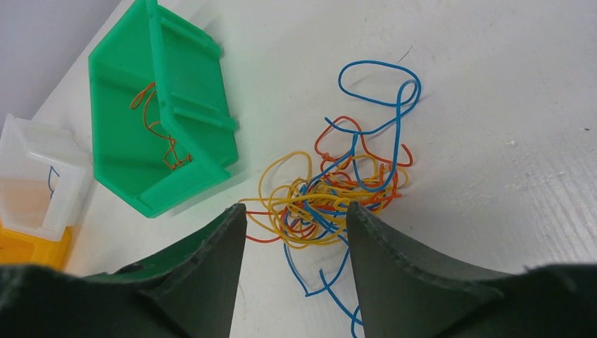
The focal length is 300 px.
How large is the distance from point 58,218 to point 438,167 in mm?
497

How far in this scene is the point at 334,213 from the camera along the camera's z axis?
8.45 inches

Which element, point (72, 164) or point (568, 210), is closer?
point (568, 210)

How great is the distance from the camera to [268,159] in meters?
0.271

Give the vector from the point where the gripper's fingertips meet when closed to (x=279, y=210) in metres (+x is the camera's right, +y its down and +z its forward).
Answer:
(-0.015, 0.014, 0.102)

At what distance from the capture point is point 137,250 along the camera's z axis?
369mm

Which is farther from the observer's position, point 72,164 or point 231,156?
point 72,164

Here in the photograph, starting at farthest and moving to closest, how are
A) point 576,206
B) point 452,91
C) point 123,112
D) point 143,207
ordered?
point 123,112, point 143,207, point 452,91, point 576,206

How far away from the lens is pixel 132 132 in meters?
0.321

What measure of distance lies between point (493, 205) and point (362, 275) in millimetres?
108

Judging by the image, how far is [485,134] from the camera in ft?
0.590

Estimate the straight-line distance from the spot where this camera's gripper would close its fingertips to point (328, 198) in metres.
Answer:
0.069

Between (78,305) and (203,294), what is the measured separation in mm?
44

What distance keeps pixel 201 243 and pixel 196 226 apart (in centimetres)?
23.8

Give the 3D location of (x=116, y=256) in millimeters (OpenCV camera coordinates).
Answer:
(-239, 111, 395)

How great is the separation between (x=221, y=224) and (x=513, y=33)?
19.7 centimetres

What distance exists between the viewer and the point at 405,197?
201 mm

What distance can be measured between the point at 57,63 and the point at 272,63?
529 millimetres

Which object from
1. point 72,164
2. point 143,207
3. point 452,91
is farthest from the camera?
point 72,164

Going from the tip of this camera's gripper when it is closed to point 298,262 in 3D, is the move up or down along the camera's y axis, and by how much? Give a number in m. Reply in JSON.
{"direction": "down", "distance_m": 0.054}

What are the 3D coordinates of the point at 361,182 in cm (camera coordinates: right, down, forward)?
(4.4, 0.8, 21.6)

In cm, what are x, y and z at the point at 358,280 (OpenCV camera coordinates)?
(2.4, 4.4, 12.1)

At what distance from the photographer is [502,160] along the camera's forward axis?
0.174 m

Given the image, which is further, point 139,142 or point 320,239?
point 139,142

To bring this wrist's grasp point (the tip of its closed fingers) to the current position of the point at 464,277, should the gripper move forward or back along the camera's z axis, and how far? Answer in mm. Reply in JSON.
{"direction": "back", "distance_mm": 91}

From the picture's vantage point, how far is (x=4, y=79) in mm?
576

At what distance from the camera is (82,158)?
444 millimetres
